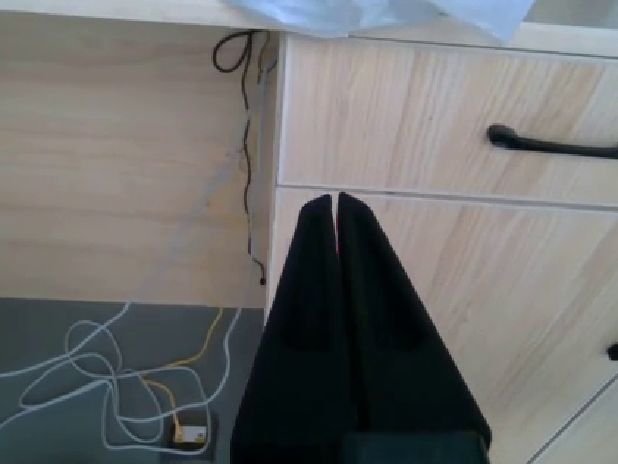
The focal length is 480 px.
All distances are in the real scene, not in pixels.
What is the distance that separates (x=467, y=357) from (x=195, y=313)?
0.788 metres

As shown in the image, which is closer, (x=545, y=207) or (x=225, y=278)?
(x=545, y=207)

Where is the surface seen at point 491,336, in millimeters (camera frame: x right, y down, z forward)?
(206, 119, 561)

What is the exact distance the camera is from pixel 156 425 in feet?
3.397

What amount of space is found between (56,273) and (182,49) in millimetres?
656

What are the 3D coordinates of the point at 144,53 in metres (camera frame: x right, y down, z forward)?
(-0.273, -0.297, 0.813)

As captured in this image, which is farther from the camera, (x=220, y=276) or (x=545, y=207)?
(x=220, y=276)

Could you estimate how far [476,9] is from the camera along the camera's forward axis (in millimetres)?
246

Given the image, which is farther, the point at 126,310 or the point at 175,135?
the point at 126,310

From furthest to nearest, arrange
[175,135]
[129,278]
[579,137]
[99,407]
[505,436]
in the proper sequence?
[129,278], [99,407], [175,135], [505,436], [579,137]

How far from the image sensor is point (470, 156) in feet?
1.296

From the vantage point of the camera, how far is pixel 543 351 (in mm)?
585

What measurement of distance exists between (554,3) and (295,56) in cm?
19.4

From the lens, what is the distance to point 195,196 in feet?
3.317

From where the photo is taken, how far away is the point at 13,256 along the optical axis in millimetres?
1114

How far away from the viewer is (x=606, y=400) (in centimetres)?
66.3

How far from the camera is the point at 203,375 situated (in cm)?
111.6

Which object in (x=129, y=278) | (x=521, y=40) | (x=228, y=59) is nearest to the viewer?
(x=521, y=40)

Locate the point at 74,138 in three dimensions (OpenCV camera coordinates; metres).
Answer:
(-0.440, -0.175, 0.916)

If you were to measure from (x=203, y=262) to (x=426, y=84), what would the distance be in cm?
87.2

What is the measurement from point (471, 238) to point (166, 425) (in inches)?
32.95

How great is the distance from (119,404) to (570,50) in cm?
105.0

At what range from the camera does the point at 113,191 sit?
1.001 metres
